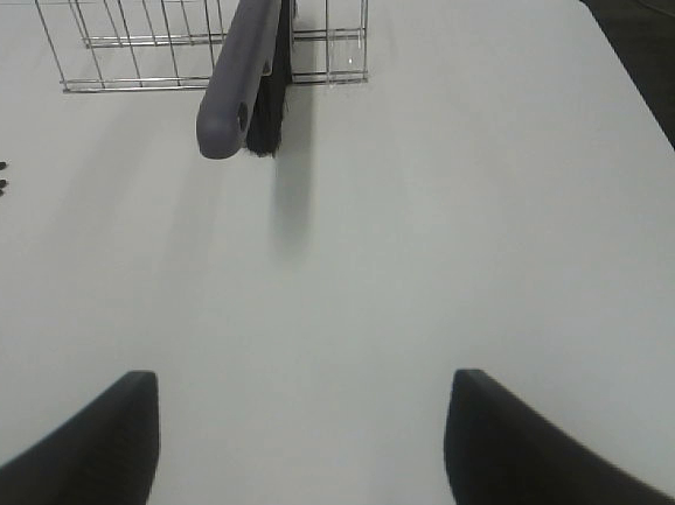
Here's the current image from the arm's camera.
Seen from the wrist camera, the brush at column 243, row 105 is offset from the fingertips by 0.029 metres left.
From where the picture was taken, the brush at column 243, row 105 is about 0.351 metres away.
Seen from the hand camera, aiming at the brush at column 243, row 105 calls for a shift up.
